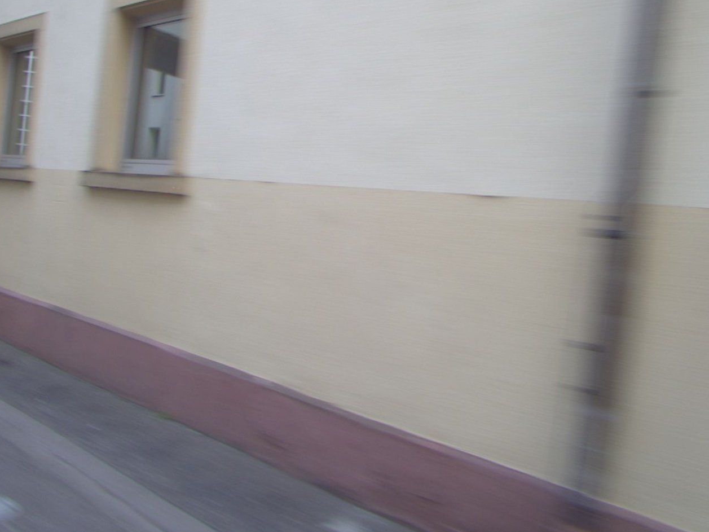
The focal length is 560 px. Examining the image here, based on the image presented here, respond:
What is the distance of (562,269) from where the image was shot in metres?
2.70

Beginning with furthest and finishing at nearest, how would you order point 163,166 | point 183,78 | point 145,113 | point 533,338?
point 145,113 > point 163,166 > point 183,78 > point 533,338

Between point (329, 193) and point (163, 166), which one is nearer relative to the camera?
point (329, 193)

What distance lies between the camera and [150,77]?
5481mm

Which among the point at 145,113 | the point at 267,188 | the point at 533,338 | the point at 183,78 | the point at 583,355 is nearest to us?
the point at 583,355

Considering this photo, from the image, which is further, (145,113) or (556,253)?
(145,113)

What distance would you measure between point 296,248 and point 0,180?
4.57 metres

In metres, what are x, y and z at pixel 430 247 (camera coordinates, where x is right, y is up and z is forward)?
(0.42, 0.10, 3.12)

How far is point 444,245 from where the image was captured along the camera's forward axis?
3058 mm

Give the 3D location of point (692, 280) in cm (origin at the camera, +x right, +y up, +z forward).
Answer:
(144, -6, 238)

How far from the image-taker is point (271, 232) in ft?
12.6

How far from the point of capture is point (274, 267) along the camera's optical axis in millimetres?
3808

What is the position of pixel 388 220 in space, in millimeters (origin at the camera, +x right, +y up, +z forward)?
(201, 261, 3270)

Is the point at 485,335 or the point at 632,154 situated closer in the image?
the point at 632,154

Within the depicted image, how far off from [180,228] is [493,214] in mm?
2605

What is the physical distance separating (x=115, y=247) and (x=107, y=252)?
14cm

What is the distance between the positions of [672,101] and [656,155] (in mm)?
238

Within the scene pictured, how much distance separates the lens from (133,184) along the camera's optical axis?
4687 mm

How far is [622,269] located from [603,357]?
383mm

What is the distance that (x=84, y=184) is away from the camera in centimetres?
513

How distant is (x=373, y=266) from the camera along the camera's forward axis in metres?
3.34

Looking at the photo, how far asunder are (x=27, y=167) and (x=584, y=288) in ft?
18.8

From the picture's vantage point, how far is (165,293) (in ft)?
14.8
